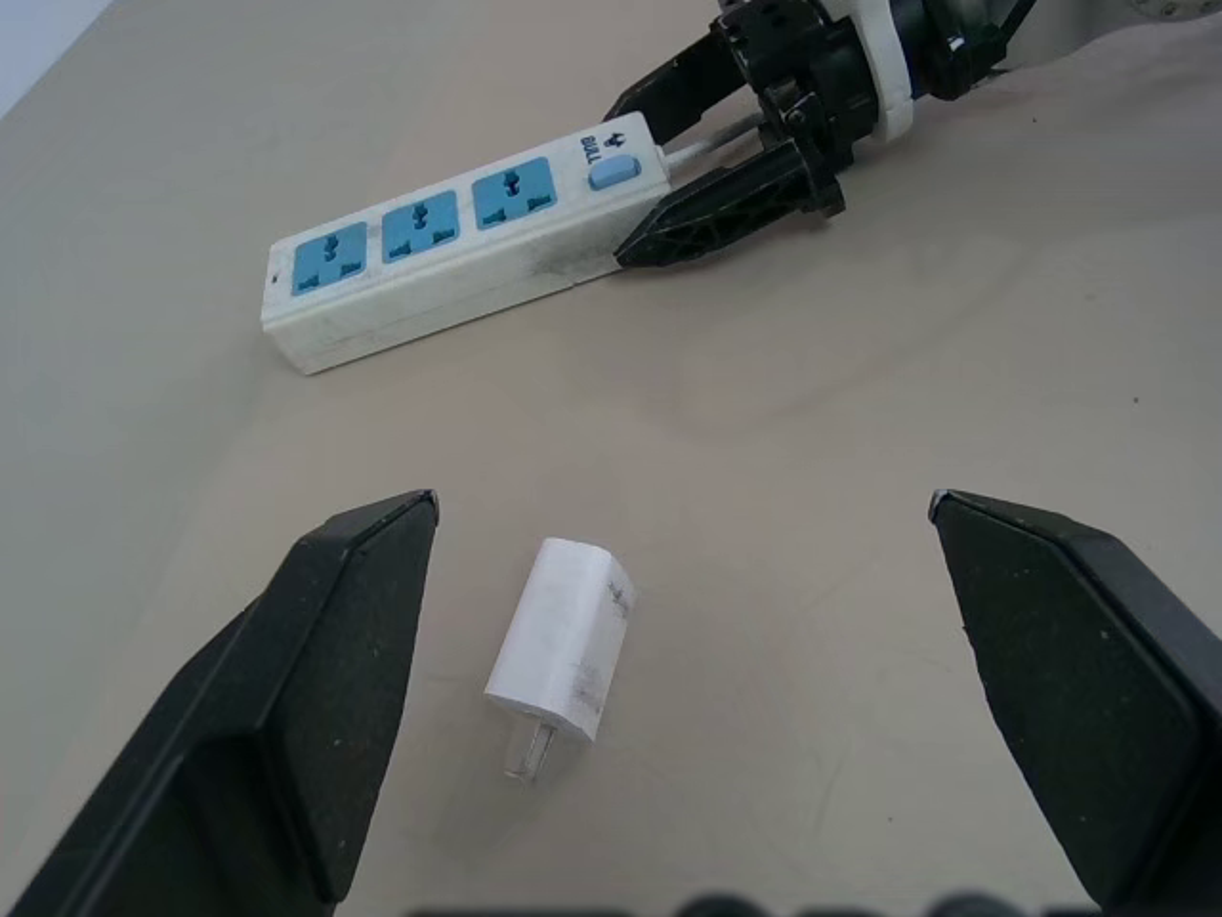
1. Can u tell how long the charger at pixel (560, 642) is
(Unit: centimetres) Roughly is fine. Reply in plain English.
The estimate for the length of the charger at pixel (560, 642) is 7 centimetres.
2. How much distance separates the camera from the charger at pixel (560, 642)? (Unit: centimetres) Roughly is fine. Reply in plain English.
From the viewpoint of this photo, the charger at pixel (560, 642) is 19 centimetres away.
